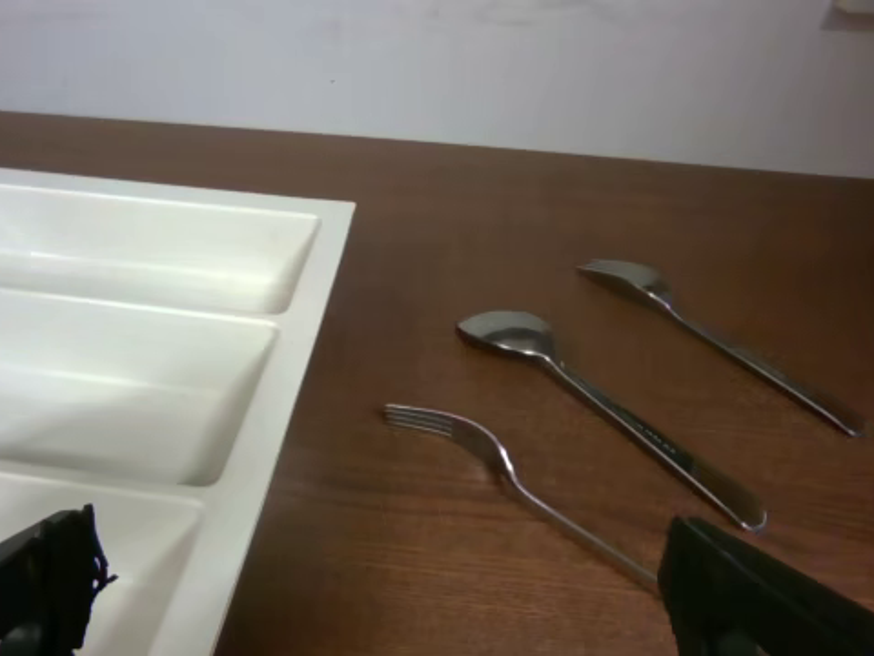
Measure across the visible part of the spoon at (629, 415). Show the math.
Actual size ~ 17.9 cm
Edge pixels: (479, 313), (762, 505)
Size in pixels = sqrt((762 - 479)**2 + (505 - 313)**2) = 342 px
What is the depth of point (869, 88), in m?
0.522
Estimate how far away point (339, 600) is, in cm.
23.8
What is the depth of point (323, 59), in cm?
55.0
